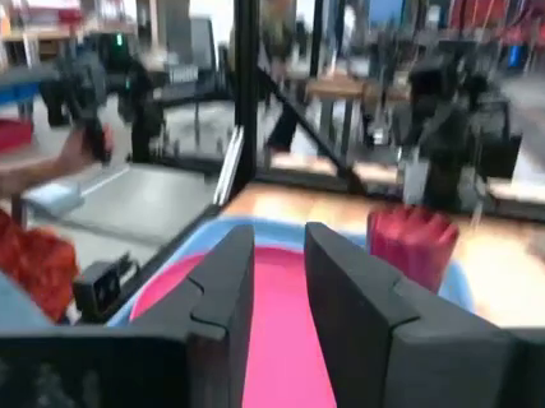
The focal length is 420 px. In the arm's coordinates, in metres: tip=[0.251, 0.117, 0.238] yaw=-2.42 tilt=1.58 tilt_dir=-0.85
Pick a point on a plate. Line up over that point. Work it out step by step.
Plate: pixel (269, 293)
Where the gripper would land: below the picture
Offset right in the picture ≈ 0.018 m
Offset up in the picture ≈ 0.313 m
Picture right, in the arm's axes = (cos(yaw), sin(yaw)) = (cos(-2.42), sin(-2.42)) = (-0.751, -0.661)
Picture up, in the arm's axes = (-sin(yaw), cos(yaw)) = (0.661, -0.751)
Move = offset right × picture right + offset up × picture up = 0.018 × (-0.751, -0.661) + 0.313 × (0.661, -0.751) = (0.193, -0.247) m
New position = tip + move = (0.251, 0.117) + (0.193, -0.247) = (0.444, -0.130) m
Length of the move = √(0.193² + (-0.247)²) = 0.313 m
Lined up before moving (within 0.02 m)? 0.313 ≥ 0.02, so no
